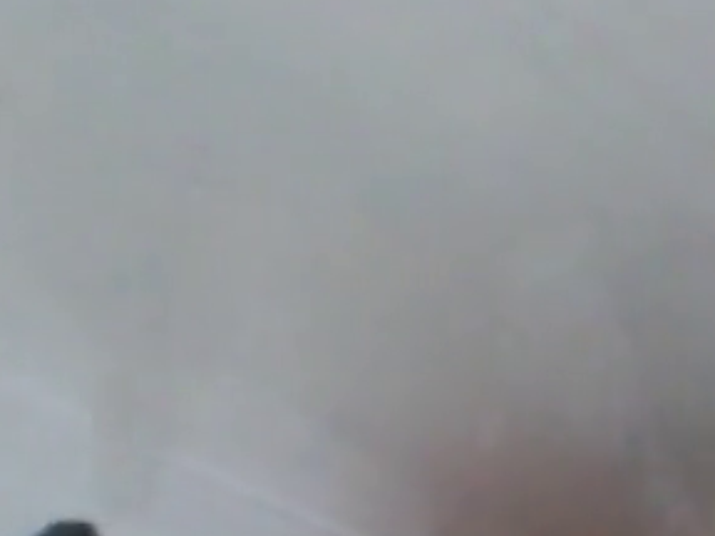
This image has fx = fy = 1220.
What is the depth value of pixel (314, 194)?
12.0 cm.
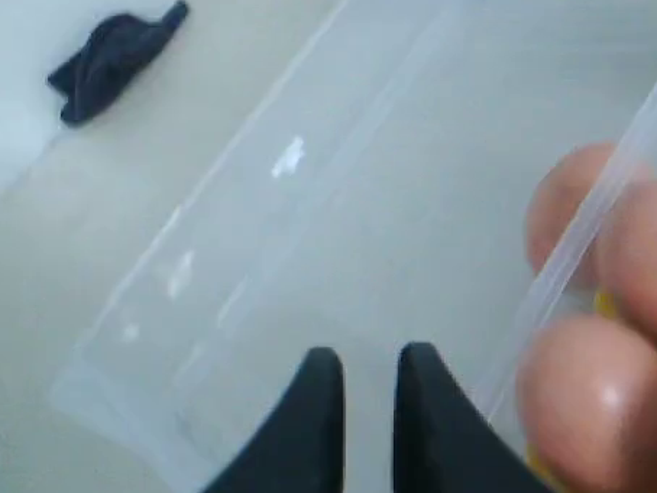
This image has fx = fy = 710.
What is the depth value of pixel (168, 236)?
40.5 cm.
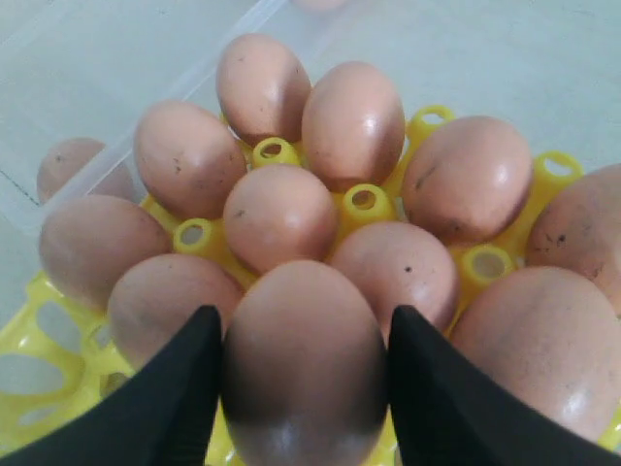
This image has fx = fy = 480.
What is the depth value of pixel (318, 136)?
18.5 cm.
